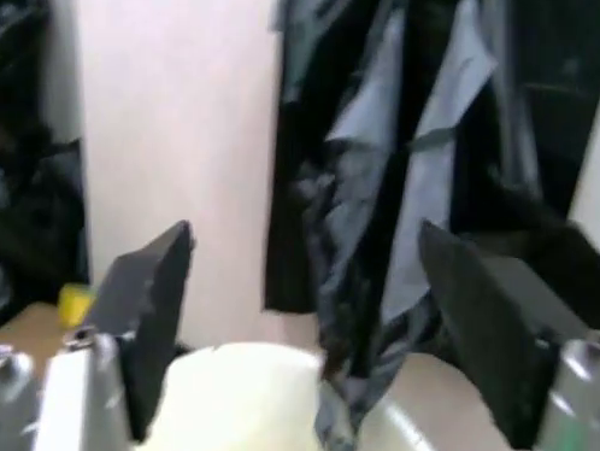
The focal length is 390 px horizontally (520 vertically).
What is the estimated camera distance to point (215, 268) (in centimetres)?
63.3

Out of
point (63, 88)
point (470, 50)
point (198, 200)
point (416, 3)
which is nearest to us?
point (470, 50)

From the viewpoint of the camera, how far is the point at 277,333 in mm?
601

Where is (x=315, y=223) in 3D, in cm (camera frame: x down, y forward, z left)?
(-0.1, 36.5, -1.3)

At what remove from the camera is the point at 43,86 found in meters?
0.969

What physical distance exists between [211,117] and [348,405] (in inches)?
15.27

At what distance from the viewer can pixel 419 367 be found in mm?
509

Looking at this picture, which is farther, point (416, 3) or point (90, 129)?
point (90, 129)

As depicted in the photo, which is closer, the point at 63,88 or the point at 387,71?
the point at 387,71

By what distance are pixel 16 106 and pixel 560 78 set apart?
1.079 meters

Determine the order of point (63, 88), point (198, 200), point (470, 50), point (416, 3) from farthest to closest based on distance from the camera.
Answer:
point (63, 88), point (198, 200), point (416, 3), point (470, 50)

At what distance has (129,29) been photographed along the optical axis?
0.620 m

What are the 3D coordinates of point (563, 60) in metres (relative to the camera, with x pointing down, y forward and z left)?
(-0.101, 0.345, -0.215)

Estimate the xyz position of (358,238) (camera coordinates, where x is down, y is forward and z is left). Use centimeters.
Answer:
(0.8, 34.3, -4.9)

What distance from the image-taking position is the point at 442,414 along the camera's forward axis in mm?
505

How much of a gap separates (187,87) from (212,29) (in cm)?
8.0

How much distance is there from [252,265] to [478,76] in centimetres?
38.5

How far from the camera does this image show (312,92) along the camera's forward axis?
42.4cm

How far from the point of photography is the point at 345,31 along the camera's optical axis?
0.401 meters

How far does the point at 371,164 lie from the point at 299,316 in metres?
0.284

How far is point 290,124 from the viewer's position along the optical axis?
44.7 cm

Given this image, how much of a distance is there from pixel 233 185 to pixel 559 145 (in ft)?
1.297
